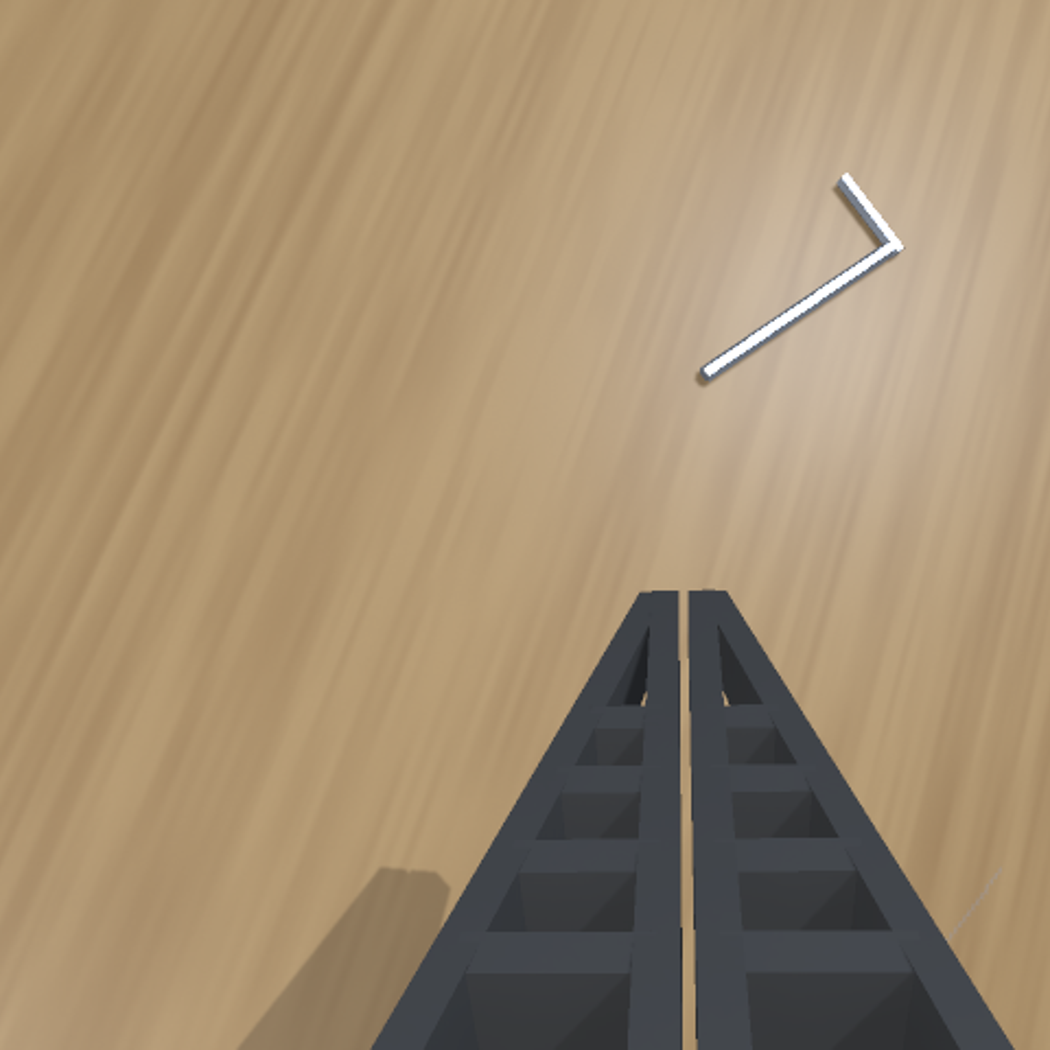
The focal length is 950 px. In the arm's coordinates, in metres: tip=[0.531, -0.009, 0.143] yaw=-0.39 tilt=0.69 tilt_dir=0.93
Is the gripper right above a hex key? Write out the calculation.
Hex key: pixel (823, 292)
Going straight down, the gripper lands at: (607, 646)
Error right in the picture: about 0.049 m
Error up in the picture: about 0.080 m
Picture right, in the arm's axes = (cos(yaw), sin(yaw)) = (cos(-0.39), sin(-0.39)) = (0.925, -0.380)
Picture up, in the arm's axes = (-sin(yaw), cos(yaw)) = (0.380, 0.925)
Move = error right * picture right + error up * picture up = 0.049 * (0.925, -0.380) + 0.080 * (0.380, 0.925) = (0.076, 0.055) m
Goal = tip + move = (0.531, -0.009) + (0.076, 0.055) = (0.607, 0.046) m
Distance to move = sqrt(0.076^2 + 0.055^2) = 0.094 m
Lined up (within 0.02 m)? 0.094 >= 0.02, so no
